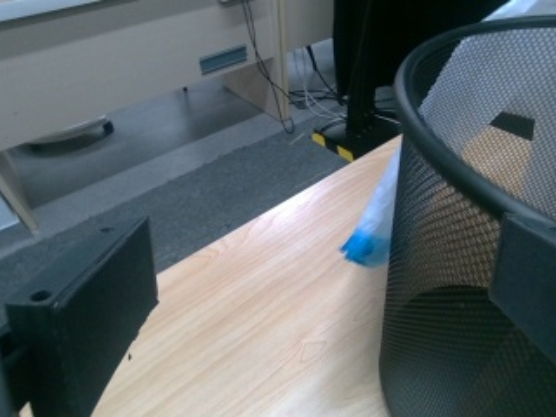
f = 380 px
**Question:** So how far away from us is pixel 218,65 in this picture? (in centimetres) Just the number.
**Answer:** 150.1

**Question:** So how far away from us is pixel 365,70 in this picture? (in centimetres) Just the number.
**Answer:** 149.0

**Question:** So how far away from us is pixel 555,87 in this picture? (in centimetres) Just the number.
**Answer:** 24.6

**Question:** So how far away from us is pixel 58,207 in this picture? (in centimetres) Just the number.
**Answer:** 146.5

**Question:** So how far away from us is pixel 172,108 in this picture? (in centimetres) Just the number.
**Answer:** 200.5

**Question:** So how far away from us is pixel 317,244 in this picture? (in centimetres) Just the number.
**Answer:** 46.1

